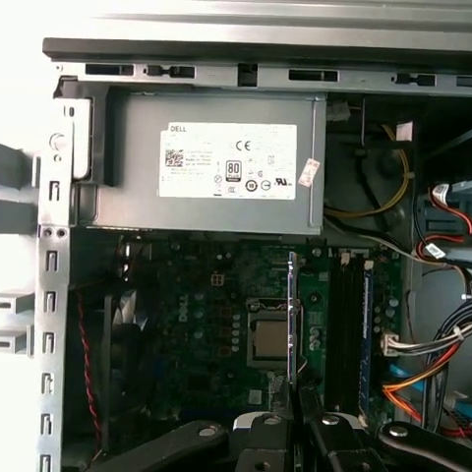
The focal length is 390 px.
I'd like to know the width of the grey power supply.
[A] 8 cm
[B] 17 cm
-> A
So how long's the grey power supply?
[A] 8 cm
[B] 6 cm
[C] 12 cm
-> C
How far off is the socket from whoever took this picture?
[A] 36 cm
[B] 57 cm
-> A
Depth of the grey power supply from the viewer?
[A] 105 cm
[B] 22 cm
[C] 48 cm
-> B
